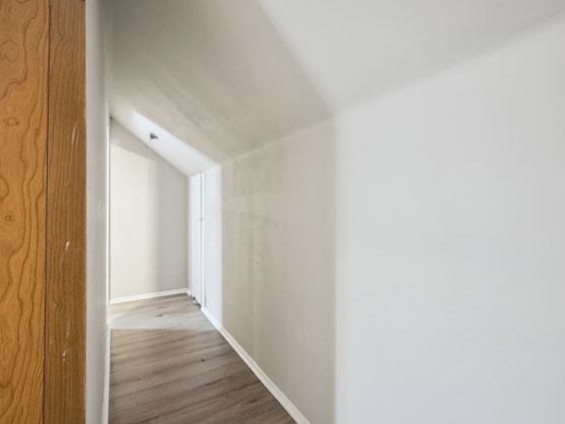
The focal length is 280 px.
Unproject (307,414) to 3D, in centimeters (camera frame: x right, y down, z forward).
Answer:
(15, 123, 170)

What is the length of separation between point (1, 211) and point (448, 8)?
1.27m

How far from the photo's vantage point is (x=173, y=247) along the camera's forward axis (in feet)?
15.0

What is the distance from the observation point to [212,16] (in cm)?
122

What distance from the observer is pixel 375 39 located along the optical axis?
0.96m

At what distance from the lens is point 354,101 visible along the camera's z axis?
4.14 feet

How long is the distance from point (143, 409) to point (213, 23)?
93.2 inches

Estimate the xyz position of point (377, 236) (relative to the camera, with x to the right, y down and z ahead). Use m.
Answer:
(0.41, 0.11, 1.21)

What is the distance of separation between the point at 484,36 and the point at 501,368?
3.23 ft

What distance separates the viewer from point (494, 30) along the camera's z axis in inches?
30.5

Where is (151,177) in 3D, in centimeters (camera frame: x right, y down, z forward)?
(-202, -54, 440)

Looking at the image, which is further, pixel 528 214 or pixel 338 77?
pixel 338 77

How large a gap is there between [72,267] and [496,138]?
4.06ft

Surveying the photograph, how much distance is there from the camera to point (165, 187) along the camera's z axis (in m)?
4.50

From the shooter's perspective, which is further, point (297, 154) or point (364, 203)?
point (297, 154)

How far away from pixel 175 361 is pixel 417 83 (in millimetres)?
2755

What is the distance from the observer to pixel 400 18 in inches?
34.1

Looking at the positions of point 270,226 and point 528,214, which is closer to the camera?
point 528,214

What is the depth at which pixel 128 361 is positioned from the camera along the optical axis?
2.54 metres

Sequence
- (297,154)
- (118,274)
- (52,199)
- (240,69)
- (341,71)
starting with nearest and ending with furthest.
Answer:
(52,199) < (341,71) < (240,69) < (297,154) < (118,274)

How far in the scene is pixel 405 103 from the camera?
3.55 ft

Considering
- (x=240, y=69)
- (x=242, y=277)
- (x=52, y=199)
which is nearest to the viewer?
(x=52, y=199)

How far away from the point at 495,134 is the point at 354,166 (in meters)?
0.58
